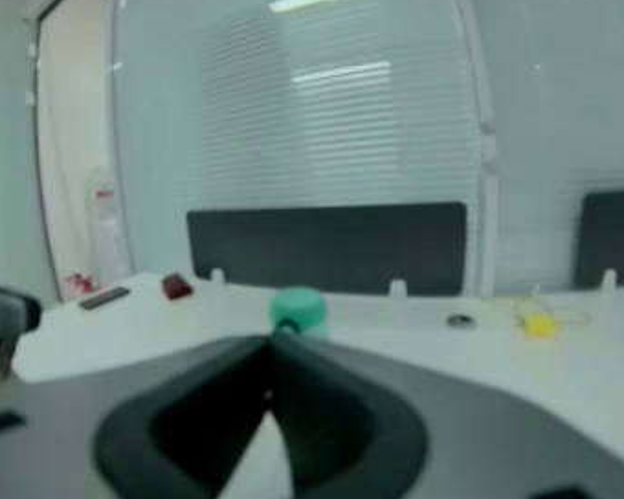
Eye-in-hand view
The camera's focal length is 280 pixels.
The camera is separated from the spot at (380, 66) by 23.5 inches.
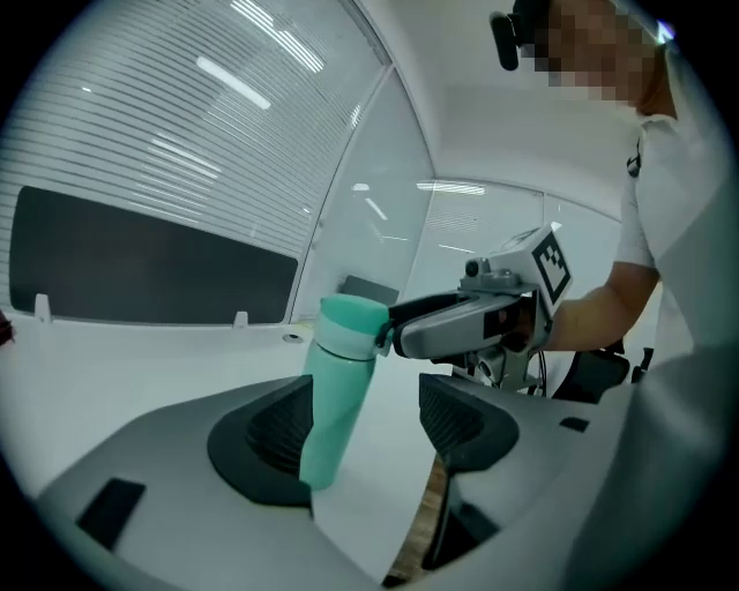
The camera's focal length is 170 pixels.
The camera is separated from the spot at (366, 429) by 10.2 inches.
